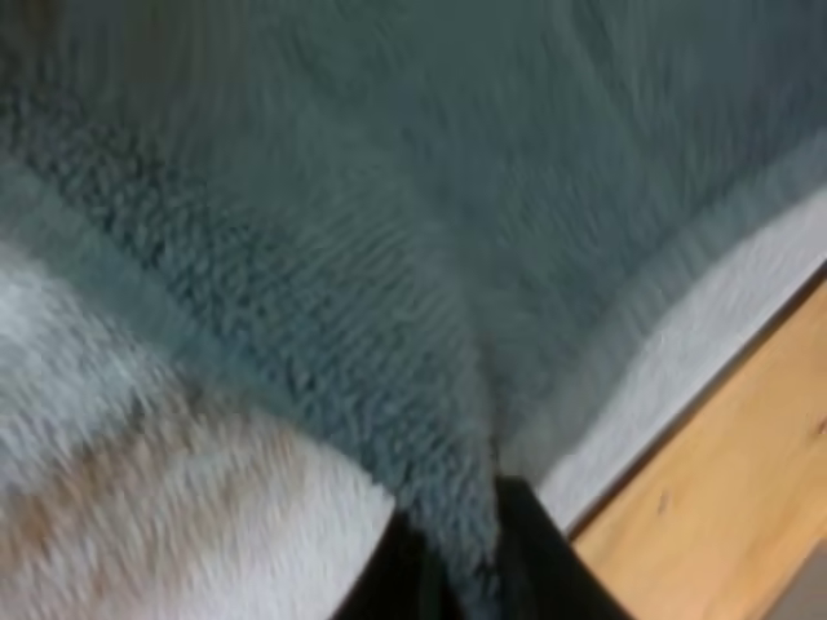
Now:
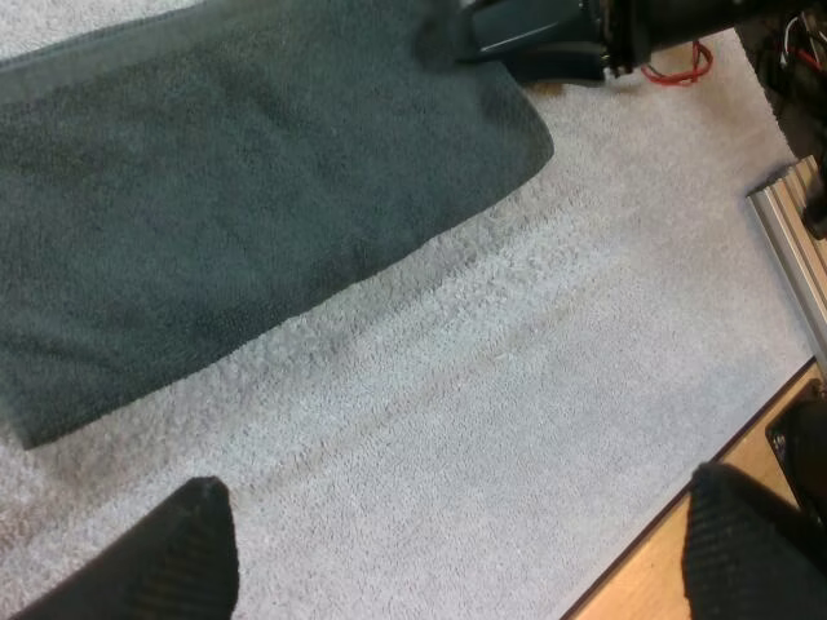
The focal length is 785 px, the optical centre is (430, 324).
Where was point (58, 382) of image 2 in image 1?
out of view
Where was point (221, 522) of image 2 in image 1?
on the gripper
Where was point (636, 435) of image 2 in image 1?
out of view
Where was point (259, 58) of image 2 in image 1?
out of view
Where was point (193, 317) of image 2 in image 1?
out of view
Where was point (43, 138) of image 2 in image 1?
out of view
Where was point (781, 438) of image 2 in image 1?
out of view
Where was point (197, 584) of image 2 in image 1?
on the gripper
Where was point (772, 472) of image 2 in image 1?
out of view
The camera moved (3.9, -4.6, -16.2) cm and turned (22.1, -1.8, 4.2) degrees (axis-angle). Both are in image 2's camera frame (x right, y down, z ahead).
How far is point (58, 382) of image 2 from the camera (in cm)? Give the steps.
Same point in image 1: out of view, so can't triangulate
Depth ≈ 28.1 cm
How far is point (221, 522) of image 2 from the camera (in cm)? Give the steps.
Same point in image 1: it moves with the camera, so can't triangulate
Depth ≈ 9.5 cm
